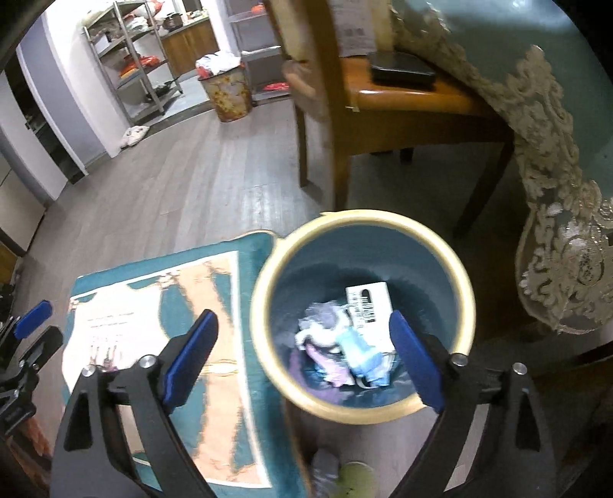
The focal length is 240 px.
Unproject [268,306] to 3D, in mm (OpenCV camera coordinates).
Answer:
(-41, 64, 262)

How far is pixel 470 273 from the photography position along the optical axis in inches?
19.47

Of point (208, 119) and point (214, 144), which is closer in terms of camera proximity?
point (214, 144)

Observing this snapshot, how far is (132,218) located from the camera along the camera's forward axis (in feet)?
2.63

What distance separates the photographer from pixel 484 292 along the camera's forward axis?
0.46 m

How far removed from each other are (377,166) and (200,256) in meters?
0.63

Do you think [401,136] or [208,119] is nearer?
[401,136]

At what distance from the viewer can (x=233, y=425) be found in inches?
8.41

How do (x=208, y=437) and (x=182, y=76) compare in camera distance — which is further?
(x=182, y=76)

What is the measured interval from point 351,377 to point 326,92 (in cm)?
41.6

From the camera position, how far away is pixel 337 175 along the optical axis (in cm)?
30.0

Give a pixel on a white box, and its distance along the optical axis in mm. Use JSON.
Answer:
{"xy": [370, 307], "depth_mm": 393}

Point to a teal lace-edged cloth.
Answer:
[552, 161]

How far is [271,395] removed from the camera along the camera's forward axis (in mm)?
240

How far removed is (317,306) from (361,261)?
0.394 ft

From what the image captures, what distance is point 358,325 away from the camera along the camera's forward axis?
0.39 metres

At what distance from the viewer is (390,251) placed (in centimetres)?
33.3

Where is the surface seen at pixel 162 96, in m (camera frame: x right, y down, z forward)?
(-1.298, -1.414, 1.521)

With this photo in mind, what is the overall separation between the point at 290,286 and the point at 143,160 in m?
1.32
